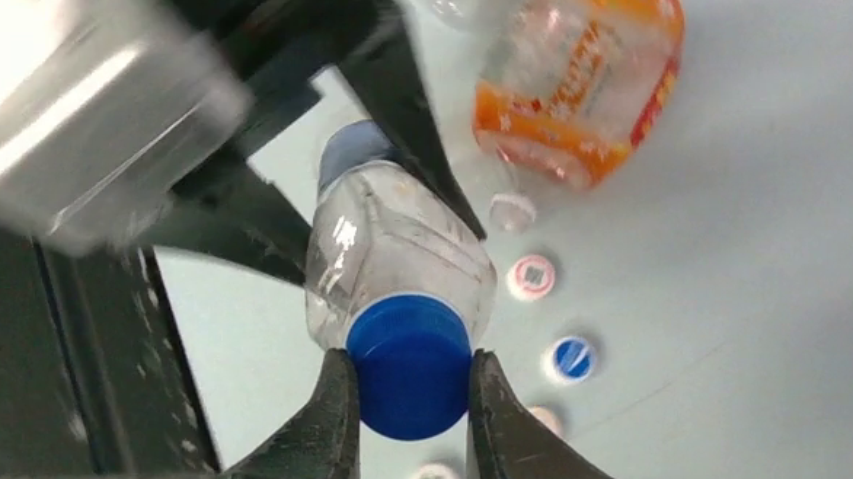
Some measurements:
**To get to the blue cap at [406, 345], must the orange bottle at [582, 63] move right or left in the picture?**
left

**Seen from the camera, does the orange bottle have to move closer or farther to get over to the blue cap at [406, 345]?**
closer

